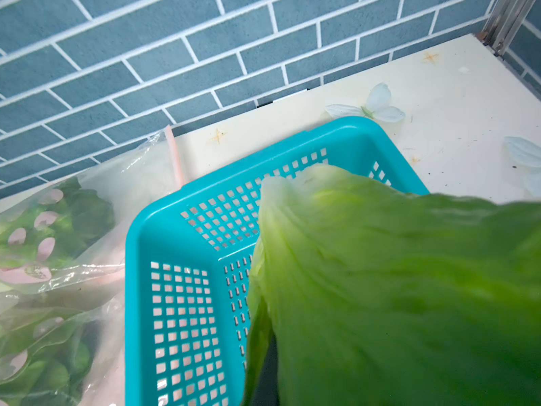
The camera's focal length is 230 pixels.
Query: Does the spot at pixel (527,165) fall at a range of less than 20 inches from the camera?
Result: yes
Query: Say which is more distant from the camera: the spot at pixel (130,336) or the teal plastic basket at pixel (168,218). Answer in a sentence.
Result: Of the spot at pixel (130,336) and the teal plastic basket at pixel (168,218), the one sitting further away is the teal plastic basket at pixel (168,218).
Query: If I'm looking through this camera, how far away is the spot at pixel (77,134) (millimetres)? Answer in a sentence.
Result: The distance from the camera to the spot at pixel (77,134) is 450 millimetres.
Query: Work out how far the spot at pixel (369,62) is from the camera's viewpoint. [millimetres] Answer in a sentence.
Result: The depth of the spot at pixel (369,62) is 400 millimetres.
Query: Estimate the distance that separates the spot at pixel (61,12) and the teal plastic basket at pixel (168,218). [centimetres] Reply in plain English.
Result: Straight-line distance, the spot at pixel (61,12) to the teal plastic basket at pixel (168,218): 28.1 centimetres.
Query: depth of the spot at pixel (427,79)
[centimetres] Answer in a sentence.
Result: The spot at pixel (427,79) is at a depth of 36.3 centimetres.
